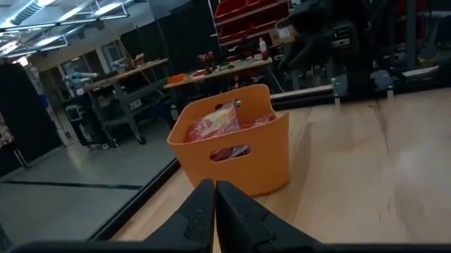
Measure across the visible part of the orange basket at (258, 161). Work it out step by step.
True size ≈ 18.6 cm
Opposite edges: (168, 141), (288, 139)
Apparent size = sqrt((288 - 168)^2 + (141 - 139)^2) = 120 px
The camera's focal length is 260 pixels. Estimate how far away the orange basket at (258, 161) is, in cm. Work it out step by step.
Depth = focal length * true size / apparent size = 260 * 18.6 / 120 = 40.3 cm
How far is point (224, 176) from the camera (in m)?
0.402
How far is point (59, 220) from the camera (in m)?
2.625
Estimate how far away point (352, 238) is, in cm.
29.2
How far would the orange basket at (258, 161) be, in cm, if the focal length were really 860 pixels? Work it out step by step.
Depth = focal length * true size / apparent size = 860 * 18.6 / 120 = 133.3 cm
